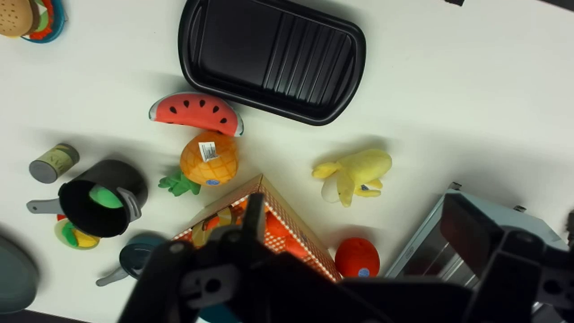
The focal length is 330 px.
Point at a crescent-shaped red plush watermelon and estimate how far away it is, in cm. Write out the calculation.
Position in the image: (197, 111)
Edge pixels: (155, 102), (241, 119)
Size in the image = √((241 − 155)² + (119 − 102)²) = 88 px
Real size ≈ 12.3 cm
Distance from the camera = focal length × real size / size in the image = 330 × 12.3 / 88 = 46.1 cm
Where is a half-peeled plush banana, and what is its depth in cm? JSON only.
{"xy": [364, 167], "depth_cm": 51.1}
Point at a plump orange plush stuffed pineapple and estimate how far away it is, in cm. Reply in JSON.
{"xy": [209, 168], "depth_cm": 47.4}
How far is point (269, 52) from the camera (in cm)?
47.1
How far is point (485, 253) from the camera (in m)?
0.125
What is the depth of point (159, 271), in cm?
9.7
